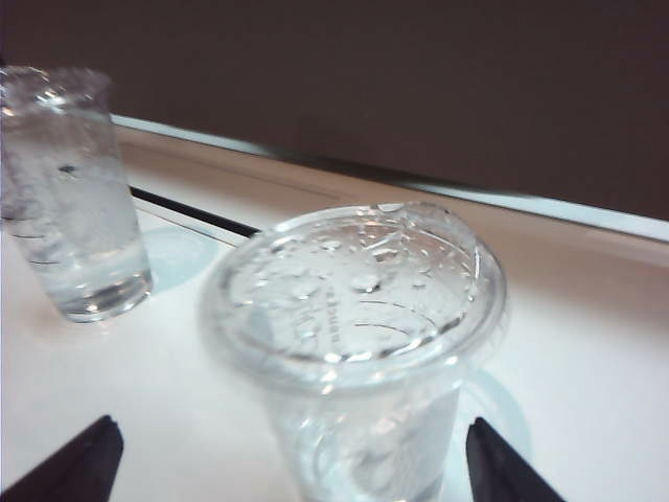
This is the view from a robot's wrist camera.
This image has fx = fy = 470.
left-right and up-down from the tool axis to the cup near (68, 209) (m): left: 0.154; down: 0.045
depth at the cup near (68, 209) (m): 0.280
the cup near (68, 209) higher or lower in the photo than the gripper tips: higher
